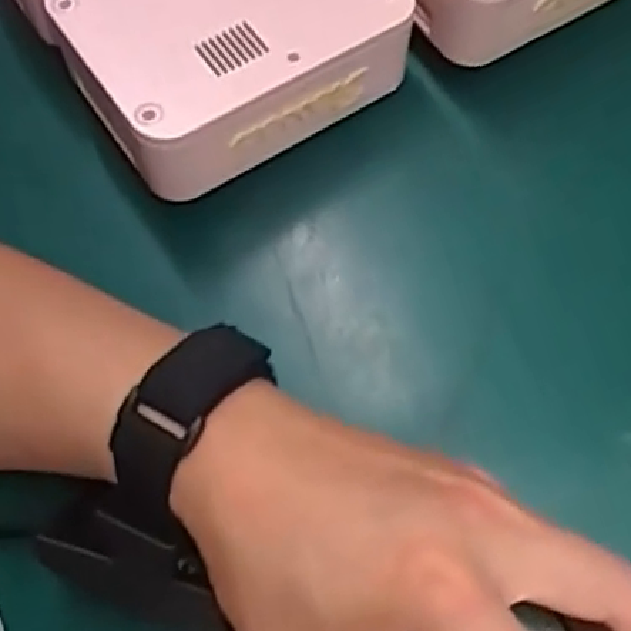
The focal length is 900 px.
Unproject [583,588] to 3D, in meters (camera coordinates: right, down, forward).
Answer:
(0.076, 0.078, 0.256)

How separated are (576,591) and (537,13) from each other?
0.742ft

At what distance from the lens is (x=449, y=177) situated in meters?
0.430

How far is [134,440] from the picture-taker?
27.7 centimetres

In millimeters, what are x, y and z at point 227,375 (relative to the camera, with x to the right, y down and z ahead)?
(-28, 19, 291)

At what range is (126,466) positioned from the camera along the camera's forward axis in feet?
0.928

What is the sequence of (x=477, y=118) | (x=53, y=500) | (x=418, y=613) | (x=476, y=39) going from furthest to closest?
(x=477, y=118), (x=476, y=39), (x=53, y=500), (x=418, y=613)

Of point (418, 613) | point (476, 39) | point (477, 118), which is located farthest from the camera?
point (477, 118)

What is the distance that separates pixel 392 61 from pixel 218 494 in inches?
7.74

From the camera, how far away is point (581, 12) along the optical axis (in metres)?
0.379

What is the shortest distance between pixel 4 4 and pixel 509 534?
13.65 inches

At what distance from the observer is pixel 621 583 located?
25.7cm

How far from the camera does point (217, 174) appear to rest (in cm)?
35.9

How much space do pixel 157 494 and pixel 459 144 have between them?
0.226 m

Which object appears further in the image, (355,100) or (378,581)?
(355,100)

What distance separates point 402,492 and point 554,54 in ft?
0.746

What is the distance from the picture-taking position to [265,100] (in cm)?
33.8

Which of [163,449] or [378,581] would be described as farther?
[163,449]

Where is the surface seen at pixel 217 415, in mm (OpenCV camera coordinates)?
(-30, 31, 277)

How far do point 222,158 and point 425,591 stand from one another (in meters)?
0.188

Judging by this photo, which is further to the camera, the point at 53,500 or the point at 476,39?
the point at 476,39

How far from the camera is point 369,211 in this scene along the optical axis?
0.445 meters

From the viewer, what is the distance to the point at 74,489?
0.317 metres
